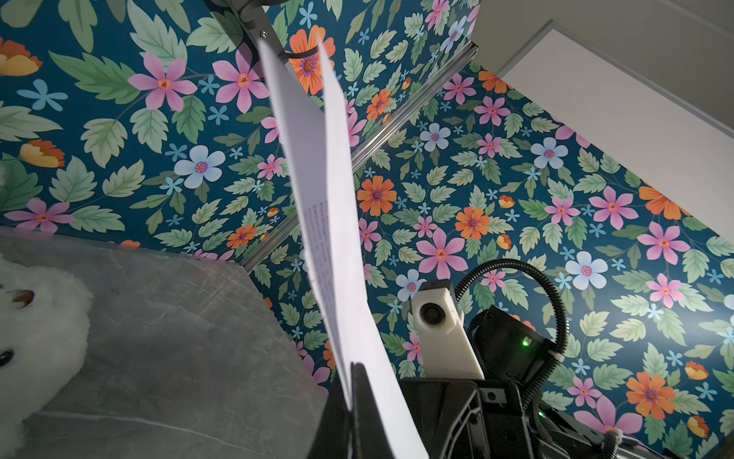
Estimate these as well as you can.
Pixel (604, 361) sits 60.4 centimeters from the camera.
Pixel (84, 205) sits 37.4 centimeters from the camera.
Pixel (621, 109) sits 79.0 centimeters from the camera.
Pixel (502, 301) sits 66.9 centimeters from the camera.
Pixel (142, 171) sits 40.1 centimeters from the camera.
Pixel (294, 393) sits 55.8 centimeters from the camera.
